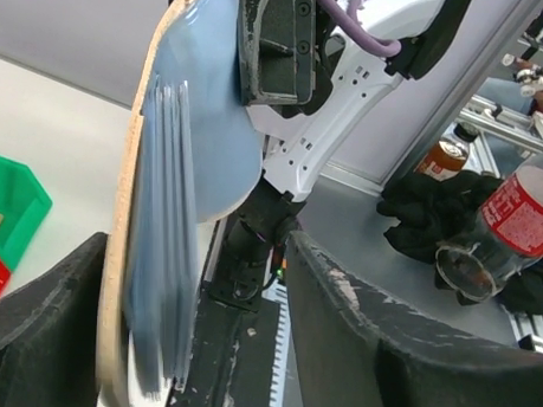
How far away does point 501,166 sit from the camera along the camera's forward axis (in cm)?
129.0

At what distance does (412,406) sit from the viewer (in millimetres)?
63

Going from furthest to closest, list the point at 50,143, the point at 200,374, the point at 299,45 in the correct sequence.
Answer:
the point at 50,143
the point at 200,374
the point at 299,45

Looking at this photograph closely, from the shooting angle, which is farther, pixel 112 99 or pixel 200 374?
pixel 112 99

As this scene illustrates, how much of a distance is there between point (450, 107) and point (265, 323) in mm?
486

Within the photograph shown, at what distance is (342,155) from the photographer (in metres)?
0.988

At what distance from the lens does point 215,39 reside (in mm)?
150

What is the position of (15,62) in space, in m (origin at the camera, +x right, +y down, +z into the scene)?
(-0.489, -0.270, 0.911)

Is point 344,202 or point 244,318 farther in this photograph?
point 344,202

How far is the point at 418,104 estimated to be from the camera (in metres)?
0.907

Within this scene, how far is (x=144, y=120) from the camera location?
11.2cm

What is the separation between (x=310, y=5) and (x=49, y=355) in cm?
20.6

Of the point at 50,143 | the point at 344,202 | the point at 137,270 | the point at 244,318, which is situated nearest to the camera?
the point at 137,270

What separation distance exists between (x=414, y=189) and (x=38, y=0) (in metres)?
0.741

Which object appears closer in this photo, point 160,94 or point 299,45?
point 160,94

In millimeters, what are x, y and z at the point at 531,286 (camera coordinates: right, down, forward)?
(420, 134, 902)

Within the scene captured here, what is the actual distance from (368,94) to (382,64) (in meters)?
0.036

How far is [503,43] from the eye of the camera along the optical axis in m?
0.809

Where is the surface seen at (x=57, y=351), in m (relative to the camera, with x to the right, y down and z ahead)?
(-0.038, 0.026, 0.087)

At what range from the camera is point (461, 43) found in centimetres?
83.0

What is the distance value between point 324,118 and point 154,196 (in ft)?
1.674

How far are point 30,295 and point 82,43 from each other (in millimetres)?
902

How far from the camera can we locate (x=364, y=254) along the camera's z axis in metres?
0.861
